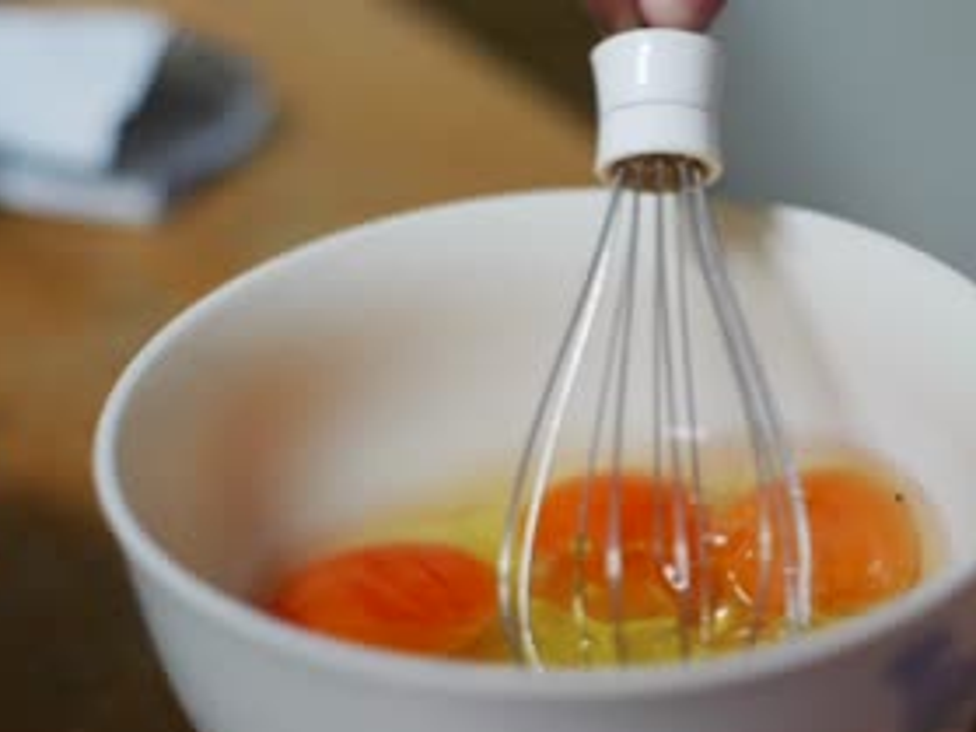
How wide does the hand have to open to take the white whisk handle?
approximately 22 mm
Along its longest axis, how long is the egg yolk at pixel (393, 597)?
approximately 42 mm
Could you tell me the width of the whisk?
approximately 47 mm
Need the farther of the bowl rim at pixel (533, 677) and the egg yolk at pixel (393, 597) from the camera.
the egg yolk
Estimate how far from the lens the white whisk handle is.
approximately 517 mm
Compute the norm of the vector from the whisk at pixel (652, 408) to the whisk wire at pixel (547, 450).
approximately 24 mm
